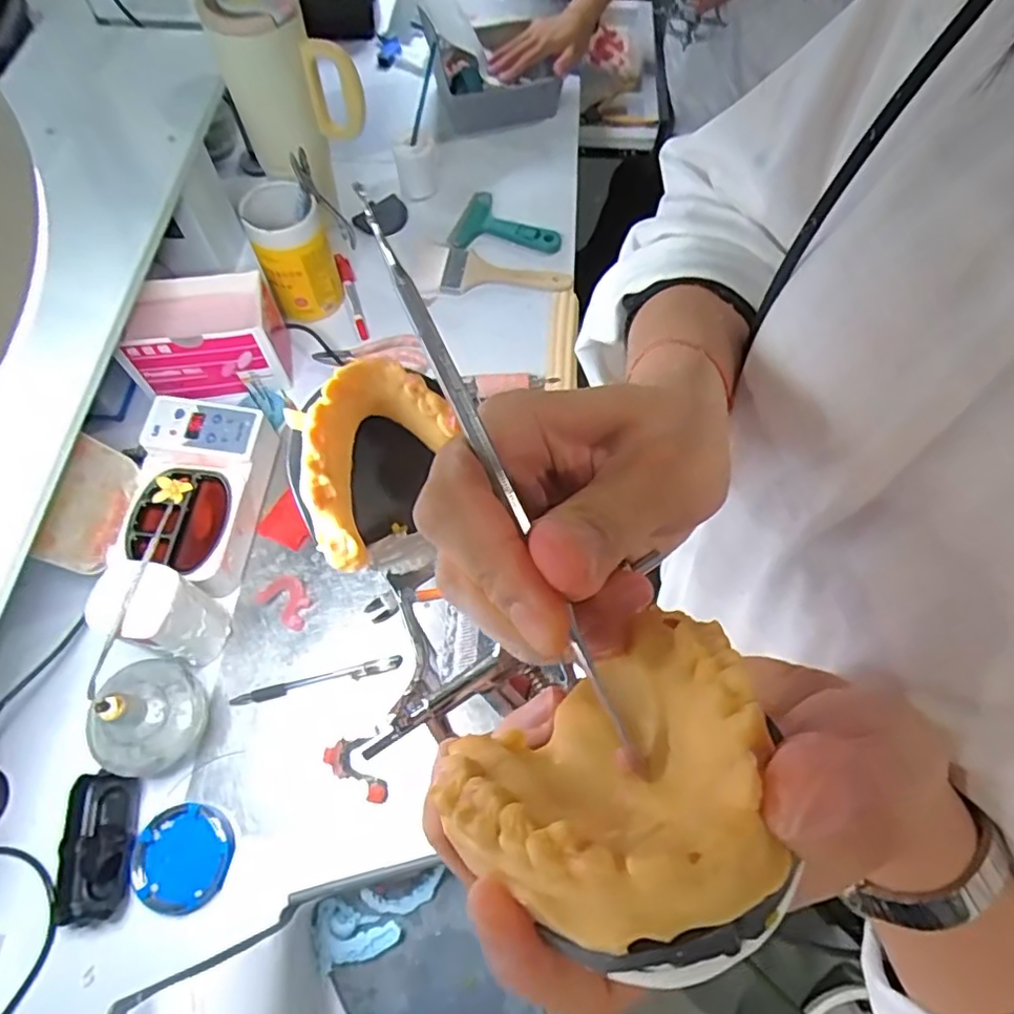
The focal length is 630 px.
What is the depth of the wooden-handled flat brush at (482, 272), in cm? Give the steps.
Edge pixels: (443, 269), (572, 287)
Physical size across the line of sight ≈ 16.6 cm
Size in the image = √((572 − 443)² + (287 − 269)²) = 130 px
Depth = focal length × physical size ÷ size in the image = 630 × 16.6 ÷ 130 = 80.4 cm
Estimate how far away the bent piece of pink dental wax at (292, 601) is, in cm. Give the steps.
Edge pixels: (258, 592), (303, 627)
Physical size across the line of sight ≈ 5.6 cm
Size in the image = √((303 − 258)² + (627 − 592)²) = 57 px
Depth = focal length × physical size ÷ size in the image = 630 × 5.6 ÷ 57 = 61.9 cm
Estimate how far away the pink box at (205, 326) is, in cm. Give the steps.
Edge pixels: (119, 345), (291, 345)
Physical size across the line of sight ≈ 18.9 cm
Size in the image = 291 − 119 = 172 px
Depth = focal length × physical size ÷ size in the image = 630 × 18.9 ÷ 172 = 69.2 cm
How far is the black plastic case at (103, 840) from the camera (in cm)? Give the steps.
Edge pixels: (106, 772), (84, 927)
Physical size across the line of sight ≈ 13.0 cm
Size in the image = √((106 − 84)² + (927 − 772)²) = 157 px
Depth = focal length × physical size ÷ size in the image = 630 × 13.0 ÷ 157 = 52.2 cm
